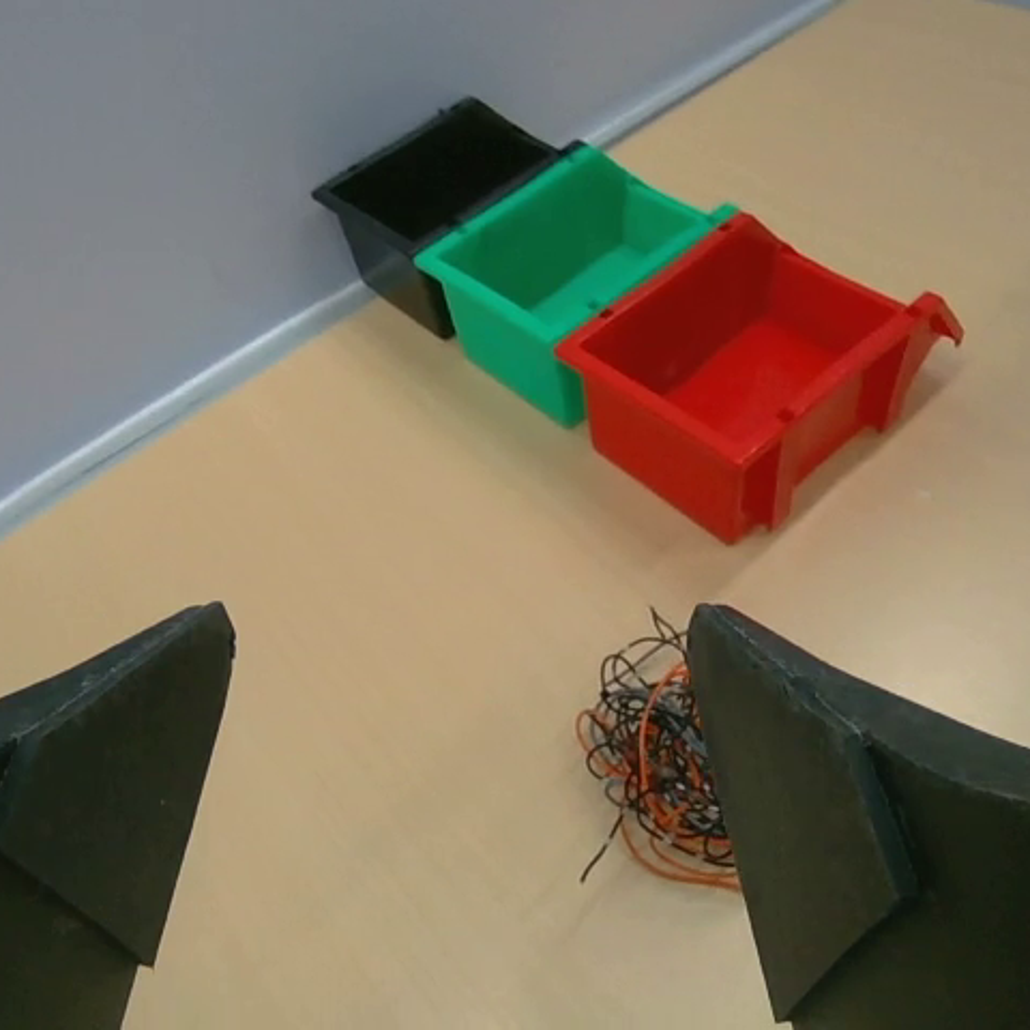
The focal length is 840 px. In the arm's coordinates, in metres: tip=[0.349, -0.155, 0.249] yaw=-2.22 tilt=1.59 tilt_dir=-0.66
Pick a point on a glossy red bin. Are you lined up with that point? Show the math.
Glossy red bin: at (739, 365)
Where the gripper would land if lowered straight down: (601, 948)
Offset right in the image ≈ 0.111 m
Offset up in the image ≈ 0.302 m
Image right, in the arm's axes = (cos(yaw), sin(yaw)) = (cos(-2.22), sin(-2.22)) = (-0.605, -0.797)
Image up, in the arm's axes = (-sin(yaw), cos(yaw)) = (0.797, -0.605)
Move = offset right · image right + offset up · image up = 0.111 · (-0.605, -0.797) + 0.302 · (0.797, -0.605) = (0.174, -0.271) m
New position = tip + move = (0.349, -0.155) + (0.174, -0.271) = (0.523, -0.426) m
Length of the move = √(0.174² + (-0.271)²) = 0.322 m
Lined up (within 0.02 m)? 0.322 ≥ 0.02, so no
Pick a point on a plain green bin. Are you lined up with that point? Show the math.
Plain green bin: at (543, 258)
Where the gripper would land if lowered straight down: (601, 948)
Offset right in the image ≈ 0.005 m (as if seen from straight overhead; perspective puts the point's pixel left of the landing spot)
Offset up in the image ≈ 0.398 m
Image right, in the arm's axes = (cos(yaw), sin(yaw)) = (cos(-2.22), sin(-2.22)) = (-0.605, -0.797)
Image up, in the arm's axes = (-sin(yaw), cos(yaw)) = (0.797, -0.605)
Move = offset right · image right + offset up · image up = 0.005 · (-0.605, -0.797) + 0.398 · (0.797, -0.605) = (0.314, -0.245) m
New position = tip + move = (0.349, -0.155) + (0.314, -0.245) = (0.663, -0.400) m
Length of the move = √(0.314² + (-0.245)²) = 0.398 m
Lined up (within 0.02 m)? 0.398 ≥ 0.02, so no
